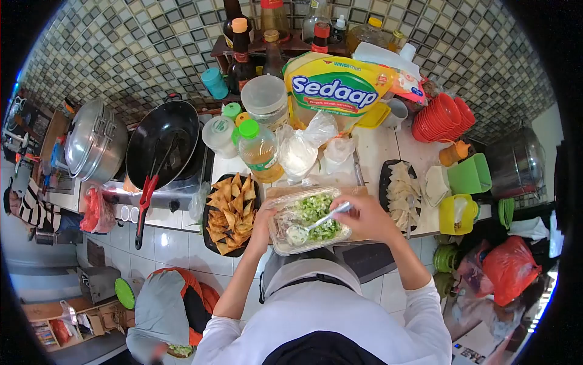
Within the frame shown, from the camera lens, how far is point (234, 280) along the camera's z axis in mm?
341

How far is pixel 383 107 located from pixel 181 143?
681 millimetres

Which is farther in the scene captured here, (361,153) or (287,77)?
(361,153)

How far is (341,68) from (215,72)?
297 millimetres

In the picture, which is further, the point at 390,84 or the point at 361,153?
the point at 361,153

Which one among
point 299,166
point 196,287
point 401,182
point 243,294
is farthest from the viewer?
point 196,287

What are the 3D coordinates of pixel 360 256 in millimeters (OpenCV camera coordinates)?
(585, 522, 1286)

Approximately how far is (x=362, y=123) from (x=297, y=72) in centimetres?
31.4

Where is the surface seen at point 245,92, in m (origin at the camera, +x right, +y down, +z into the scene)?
(-0.075, -0.185, 0.325)

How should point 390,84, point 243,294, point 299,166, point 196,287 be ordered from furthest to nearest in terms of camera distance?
point 196,287, point 299,166, point 243,294, point 390,84

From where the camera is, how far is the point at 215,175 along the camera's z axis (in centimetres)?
52.6

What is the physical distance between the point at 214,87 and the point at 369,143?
467mm

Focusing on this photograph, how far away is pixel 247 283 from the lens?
35.2cm

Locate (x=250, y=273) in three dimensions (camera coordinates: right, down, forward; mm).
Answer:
(-68, 176, 354)

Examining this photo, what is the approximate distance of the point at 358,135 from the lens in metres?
0.528

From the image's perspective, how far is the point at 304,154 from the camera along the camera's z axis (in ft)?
1.358

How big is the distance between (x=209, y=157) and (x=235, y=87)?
30.1 centimetres

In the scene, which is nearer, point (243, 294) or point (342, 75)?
point (342, 75)

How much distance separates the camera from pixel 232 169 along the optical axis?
0.523 metres

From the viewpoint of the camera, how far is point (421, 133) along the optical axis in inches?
17.81

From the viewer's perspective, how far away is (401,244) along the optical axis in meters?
0.267

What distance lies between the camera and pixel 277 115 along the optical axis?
0.354m

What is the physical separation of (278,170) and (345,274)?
1.066 feet
